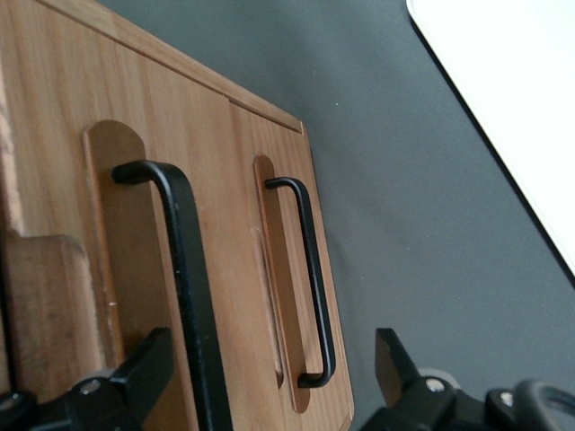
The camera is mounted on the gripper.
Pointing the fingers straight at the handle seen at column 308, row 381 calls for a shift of 2.2 cm right and 8.9 cm down.
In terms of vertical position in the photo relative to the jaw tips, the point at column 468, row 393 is further down.
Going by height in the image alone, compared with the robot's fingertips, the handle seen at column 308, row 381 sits lower.
